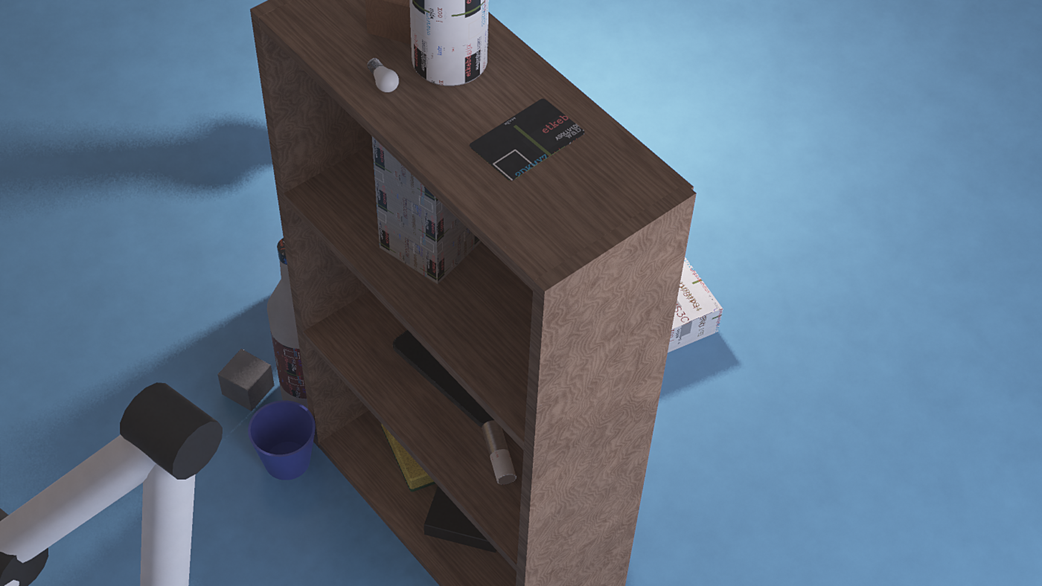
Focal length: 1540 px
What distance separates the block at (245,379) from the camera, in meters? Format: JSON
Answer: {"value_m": 2.0}
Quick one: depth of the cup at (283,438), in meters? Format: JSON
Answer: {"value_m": 2.0}
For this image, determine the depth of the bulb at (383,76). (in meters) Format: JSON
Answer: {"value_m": 1.3}
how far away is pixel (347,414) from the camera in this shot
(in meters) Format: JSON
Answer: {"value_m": 2.0}
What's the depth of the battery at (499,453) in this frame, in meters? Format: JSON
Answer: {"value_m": 1.6}
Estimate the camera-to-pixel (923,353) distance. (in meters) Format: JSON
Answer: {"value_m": 2.1}
